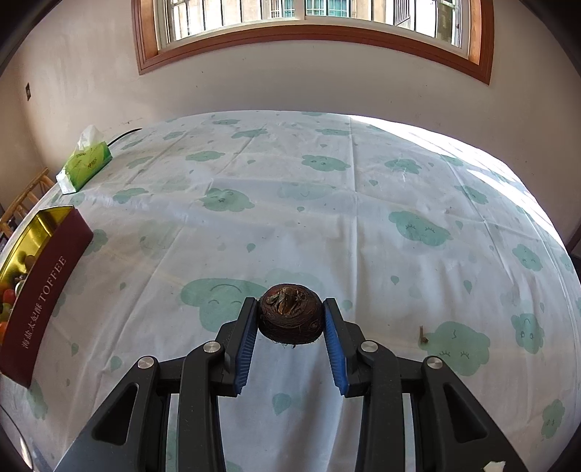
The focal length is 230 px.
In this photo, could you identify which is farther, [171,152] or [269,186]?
[171,152]

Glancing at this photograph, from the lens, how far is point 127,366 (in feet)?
0.360

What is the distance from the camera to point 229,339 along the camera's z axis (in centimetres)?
8.1

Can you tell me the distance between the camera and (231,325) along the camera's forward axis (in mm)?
91

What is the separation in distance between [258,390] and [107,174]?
0.477m

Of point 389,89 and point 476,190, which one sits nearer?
point 476,190

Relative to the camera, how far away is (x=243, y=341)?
0.081 metres

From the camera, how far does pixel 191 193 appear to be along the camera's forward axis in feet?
0.815

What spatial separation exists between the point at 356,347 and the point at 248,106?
94.2cm

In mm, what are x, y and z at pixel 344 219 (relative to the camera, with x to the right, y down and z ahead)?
(51, -16, 209)

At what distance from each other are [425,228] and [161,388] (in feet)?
0.790

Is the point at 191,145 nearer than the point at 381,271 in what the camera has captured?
No

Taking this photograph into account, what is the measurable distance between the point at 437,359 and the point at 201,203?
0.798 ft

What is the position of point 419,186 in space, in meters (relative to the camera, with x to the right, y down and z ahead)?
(0.167, -0.065, 0.252)

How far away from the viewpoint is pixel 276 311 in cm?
10.4

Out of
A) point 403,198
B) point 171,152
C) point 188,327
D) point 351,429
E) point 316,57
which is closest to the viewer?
point 351,429

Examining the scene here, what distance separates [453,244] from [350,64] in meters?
0.760

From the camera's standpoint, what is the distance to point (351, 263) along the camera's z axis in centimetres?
17.3

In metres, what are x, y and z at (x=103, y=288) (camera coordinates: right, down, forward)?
(-0.180, 0.047, 0.156)

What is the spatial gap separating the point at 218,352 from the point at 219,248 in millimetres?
126

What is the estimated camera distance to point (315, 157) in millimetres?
301

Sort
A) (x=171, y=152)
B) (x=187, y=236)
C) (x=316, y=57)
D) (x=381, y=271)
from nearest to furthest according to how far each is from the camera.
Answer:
(x=381, y=271)
(x=187, y=236)
(x=171, y=152)
(x=316, y=57)

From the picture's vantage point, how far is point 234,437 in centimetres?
8.7
